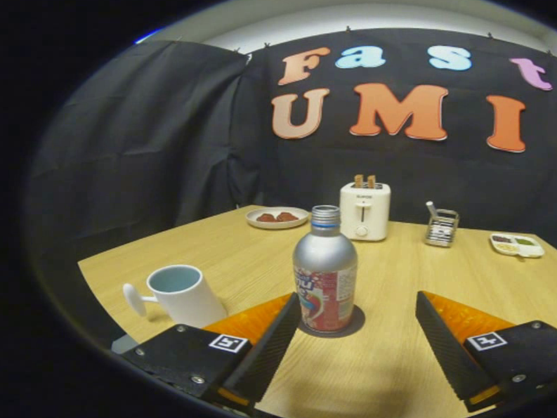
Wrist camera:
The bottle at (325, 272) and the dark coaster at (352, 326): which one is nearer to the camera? the bottle
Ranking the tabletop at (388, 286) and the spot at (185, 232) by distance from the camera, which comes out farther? the spot at (185, 232)
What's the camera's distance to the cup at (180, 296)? roughly 0.218 meters
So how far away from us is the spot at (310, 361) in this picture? roughly 0.200 meters
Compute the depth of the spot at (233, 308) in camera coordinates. roughly 0.306 meters
